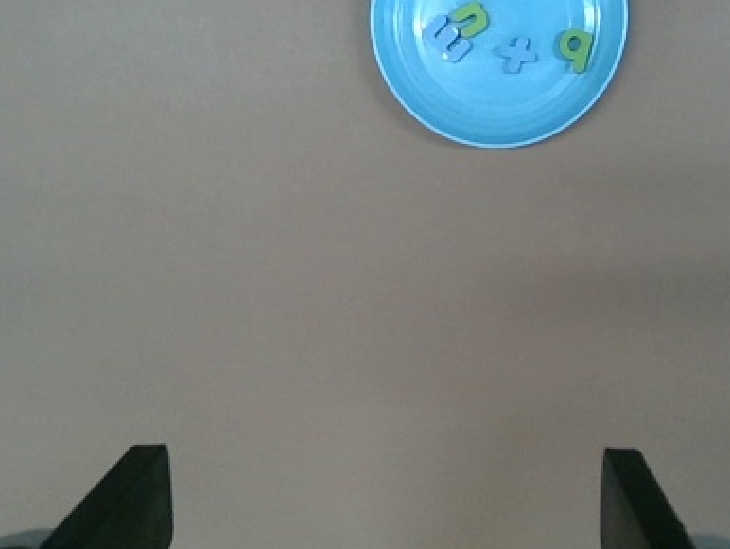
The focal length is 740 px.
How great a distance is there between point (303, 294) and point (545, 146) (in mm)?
242

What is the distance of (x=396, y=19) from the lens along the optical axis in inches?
22.27

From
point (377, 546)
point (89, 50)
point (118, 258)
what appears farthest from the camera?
point (377, 546)

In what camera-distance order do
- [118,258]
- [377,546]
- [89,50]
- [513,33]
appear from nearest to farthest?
[513,33], [89,50], [118,258], [377,546]

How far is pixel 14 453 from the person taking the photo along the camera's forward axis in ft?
2.360

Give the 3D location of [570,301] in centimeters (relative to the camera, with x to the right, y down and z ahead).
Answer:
(17.7, 2.3, 62.1)

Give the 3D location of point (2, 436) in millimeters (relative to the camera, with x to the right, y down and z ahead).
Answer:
(-330, 146, 716)

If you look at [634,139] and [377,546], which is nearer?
[634,139]

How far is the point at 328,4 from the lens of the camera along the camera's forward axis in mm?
583

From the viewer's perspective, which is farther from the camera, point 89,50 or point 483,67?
point 89,50

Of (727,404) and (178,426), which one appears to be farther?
(178,426)

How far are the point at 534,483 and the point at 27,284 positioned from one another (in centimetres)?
48.4

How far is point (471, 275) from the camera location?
24.62 inches

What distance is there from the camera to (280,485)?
2.286 feet

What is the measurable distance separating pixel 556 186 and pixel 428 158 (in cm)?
11.0

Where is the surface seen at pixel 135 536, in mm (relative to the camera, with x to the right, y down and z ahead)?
(-42, 48, 143)

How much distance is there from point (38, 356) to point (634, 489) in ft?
2.152

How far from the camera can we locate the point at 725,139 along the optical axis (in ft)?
1.875

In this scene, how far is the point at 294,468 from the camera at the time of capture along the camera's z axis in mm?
691

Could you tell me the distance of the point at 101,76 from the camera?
619 millimetres

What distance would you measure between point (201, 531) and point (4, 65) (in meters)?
0.449

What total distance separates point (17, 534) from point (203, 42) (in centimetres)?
48.8

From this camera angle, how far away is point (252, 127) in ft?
2.020
